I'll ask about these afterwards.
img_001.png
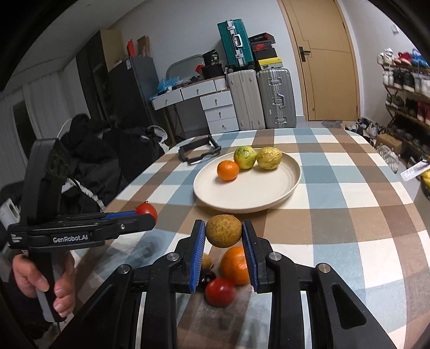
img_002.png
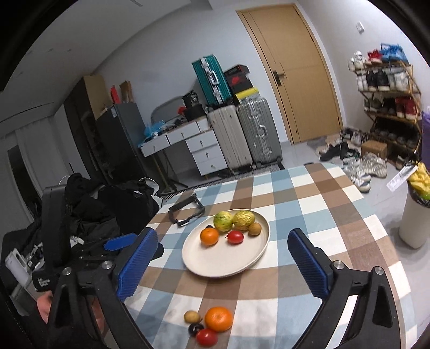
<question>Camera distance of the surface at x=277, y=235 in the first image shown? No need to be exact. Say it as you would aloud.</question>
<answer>Twenty-three centimetres</answer>
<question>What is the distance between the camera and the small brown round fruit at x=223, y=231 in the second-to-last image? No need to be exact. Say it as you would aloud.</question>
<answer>Twelve centimetres</answer>
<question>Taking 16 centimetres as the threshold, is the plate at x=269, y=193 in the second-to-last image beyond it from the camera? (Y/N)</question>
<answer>Y</answer>
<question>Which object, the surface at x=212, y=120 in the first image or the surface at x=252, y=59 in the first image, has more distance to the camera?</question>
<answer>The surface at x=212, y=120 in the first image</answer>
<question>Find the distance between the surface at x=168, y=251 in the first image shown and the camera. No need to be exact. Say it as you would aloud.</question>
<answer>Twenty-five centimetres</answer>
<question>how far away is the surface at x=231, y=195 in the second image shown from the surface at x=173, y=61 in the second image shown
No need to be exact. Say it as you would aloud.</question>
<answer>Two hundred eighty-eight centimetres</answer>
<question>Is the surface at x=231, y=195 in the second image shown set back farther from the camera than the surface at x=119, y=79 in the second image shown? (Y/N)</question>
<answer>N</answer>
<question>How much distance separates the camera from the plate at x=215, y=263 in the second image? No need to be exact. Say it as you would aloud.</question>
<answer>Thirty-five centimetres</answer>
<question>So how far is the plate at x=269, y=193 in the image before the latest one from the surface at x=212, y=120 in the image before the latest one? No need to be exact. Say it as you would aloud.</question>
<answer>Two hundred two centimetres</answer>
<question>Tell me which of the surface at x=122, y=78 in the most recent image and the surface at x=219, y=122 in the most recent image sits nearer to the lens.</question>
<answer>The surface at x=219, y=122 in the most recent image</answer>
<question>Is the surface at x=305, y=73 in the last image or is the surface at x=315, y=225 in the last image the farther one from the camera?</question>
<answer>The surface at x=305, y=73 in the last image</answer>
